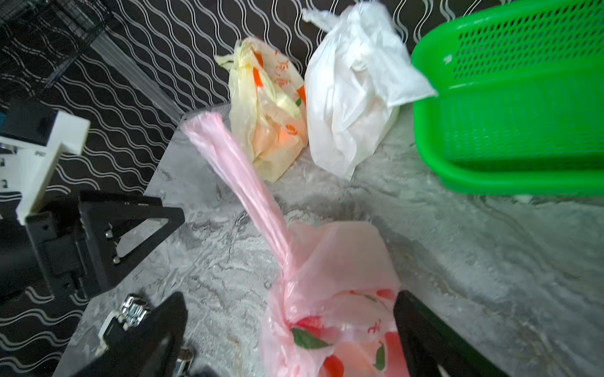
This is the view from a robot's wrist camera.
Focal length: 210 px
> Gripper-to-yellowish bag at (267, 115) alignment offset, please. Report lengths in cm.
5.0 cm left / 2.1 cm up
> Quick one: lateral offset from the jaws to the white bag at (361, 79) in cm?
9.7 cm right
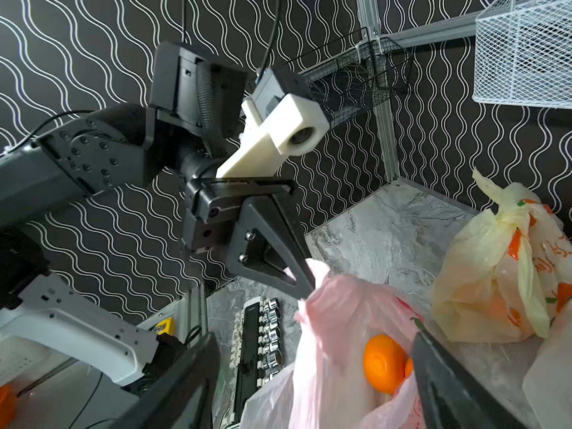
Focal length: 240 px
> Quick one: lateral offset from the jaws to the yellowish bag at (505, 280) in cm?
27.0 cm right
